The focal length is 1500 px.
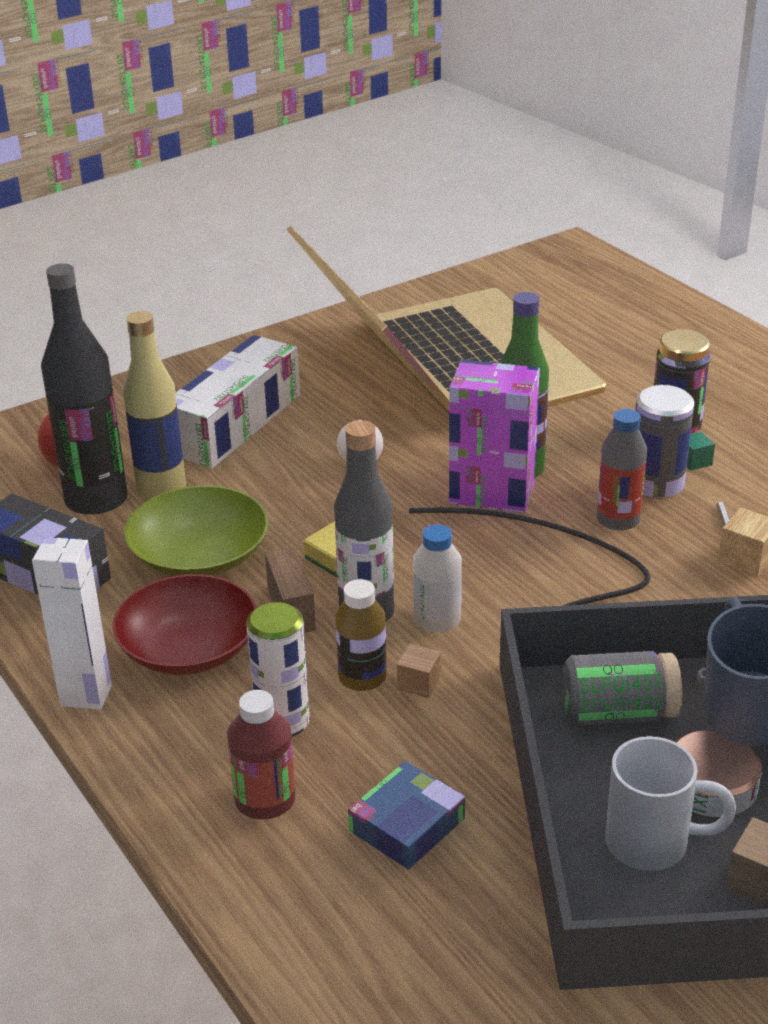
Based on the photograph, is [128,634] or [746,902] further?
[128,634]

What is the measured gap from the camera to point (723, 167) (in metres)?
4.387

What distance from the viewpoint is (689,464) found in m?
1.831

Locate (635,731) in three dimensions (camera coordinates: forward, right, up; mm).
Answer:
(1459, 244, -213)

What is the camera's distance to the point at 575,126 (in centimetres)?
481.7

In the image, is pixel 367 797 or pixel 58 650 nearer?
pixel 367 797

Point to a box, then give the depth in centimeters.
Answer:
(492,435), 171.6 centimeters

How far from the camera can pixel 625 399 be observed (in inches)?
77.65

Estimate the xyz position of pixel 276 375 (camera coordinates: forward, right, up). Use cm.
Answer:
(192.9, -13.8, 17.5)

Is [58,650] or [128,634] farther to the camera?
[128,634]

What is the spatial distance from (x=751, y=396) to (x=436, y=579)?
64.0 centimetres

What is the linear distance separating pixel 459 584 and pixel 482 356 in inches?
21.95

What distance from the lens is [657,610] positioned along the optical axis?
1506 millimetres

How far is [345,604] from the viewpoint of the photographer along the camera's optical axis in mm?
1480

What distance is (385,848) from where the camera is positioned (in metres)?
1.335

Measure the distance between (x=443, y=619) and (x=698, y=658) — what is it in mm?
266

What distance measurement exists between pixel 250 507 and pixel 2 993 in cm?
91.2

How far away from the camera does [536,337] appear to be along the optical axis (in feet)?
5.685

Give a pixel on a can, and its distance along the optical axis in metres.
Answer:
(280,660), 1.402 metres
